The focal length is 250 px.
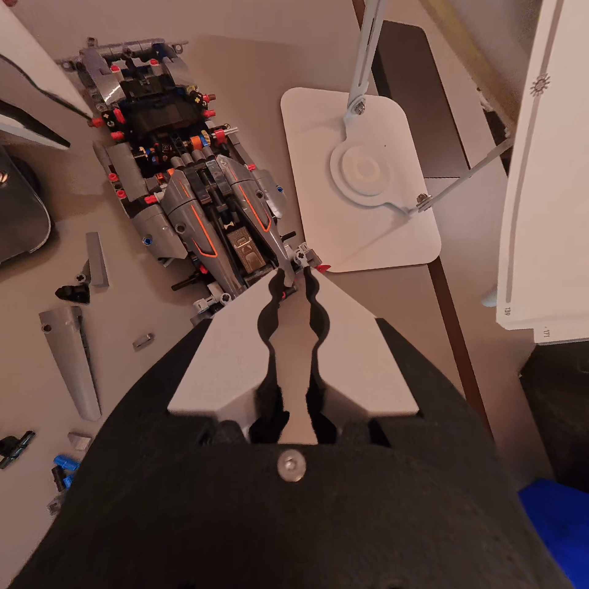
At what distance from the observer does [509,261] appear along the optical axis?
122mm

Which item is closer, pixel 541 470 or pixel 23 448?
pixel 23 448

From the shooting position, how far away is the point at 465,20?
0.122 meters

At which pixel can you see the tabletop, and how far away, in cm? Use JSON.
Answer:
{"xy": [318, 54], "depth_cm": 31.4}

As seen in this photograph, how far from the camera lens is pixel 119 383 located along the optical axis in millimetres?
191

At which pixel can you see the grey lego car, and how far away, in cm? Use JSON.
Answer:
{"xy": [178, 178], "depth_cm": 16.9}

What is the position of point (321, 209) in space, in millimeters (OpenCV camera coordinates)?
(29, -91, 264)

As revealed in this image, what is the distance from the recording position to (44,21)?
235 mm

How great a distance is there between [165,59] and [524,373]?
18.55 inches

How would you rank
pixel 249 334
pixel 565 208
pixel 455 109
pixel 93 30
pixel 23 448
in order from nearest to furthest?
1. pixel 249 334
2. pixel 565 208
3. pixel 23 448
4. pixel 93 30
5. pixel 455 109

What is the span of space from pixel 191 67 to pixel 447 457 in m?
0.378

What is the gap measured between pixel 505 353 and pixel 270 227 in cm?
30.6

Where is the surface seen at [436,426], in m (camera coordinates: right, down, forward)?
(0.035, 0.032, 0.060)

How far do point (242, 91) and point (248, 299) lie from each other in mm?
286

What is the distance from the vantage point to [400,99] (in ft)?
1.093

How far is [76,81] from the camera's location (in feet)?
0.765

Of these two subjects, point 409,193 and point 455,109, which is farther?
point 455,109

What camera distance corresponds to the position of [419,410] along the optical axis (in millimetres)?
64

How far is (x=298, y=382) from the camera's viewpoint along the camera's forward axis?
0.737ft
